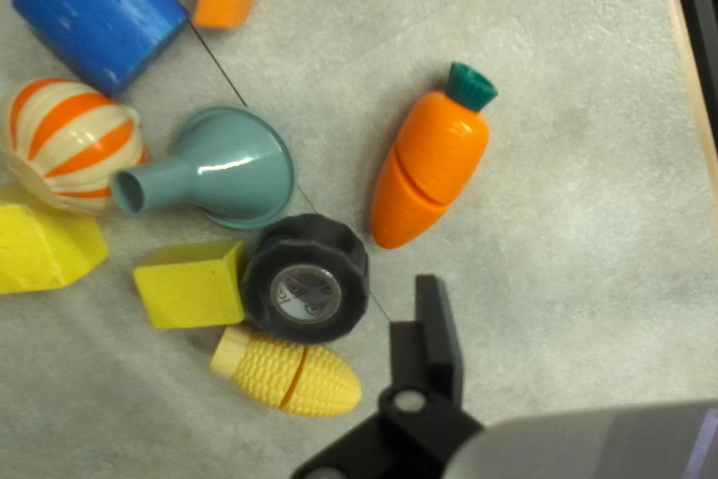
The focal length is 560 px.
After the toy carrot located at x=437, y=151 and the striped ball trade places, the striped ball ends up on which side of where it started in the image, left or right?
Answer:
Right
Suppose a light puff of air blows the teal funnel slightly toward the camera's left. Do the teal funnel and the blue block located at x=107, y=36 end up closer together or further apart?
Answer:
Closer together
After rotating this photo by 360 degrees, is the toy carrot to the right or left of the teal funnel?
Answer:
Right
